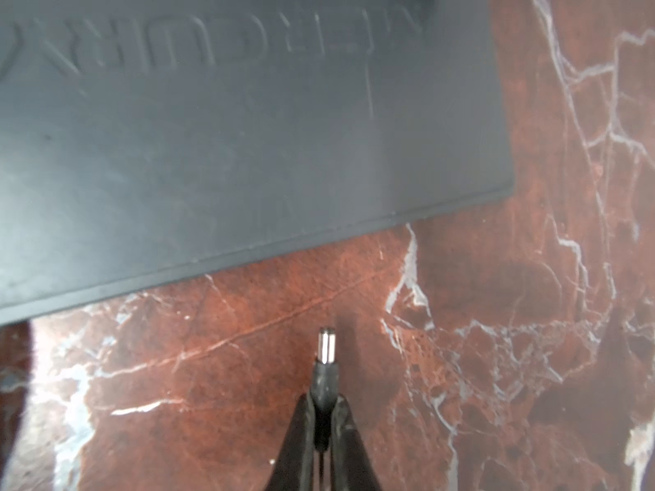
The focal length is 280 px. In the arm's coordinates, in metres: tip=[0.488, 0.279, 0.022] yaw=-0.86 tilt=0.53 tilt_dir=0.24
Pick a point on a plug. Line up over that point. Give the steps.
Plug: at (326, 352)
Spot straight below the gripper: (315, 407)
Gap right in the image ≈ 0.001 m
Gap up in the image ≈ 0.020 m
Image right, in the arm's axes = (cos(yaw), sin(yaw)) = (cos(-0.86), sin(-0.86)) = (0.652, -0.758)
Image up, in the arm's axes = (-sin(yaw), cos(yaw)) = (0.758, 0.652)
Move = gap right × image right + gap up × image up = 0.001 × (0.652, -0.758) + 0.020 × (0.758, 0.652) = (0.016, 0.012) m
Target = tip + move = (0.488, 0.279) + (0.016, 0.012) = (0.504, 0.291) m
Distance to move = √(0.016² + 0.012²) = 0.02000 m
Lined up already (within 0.02 m)? 0.02000 ≥ 0.02, so no
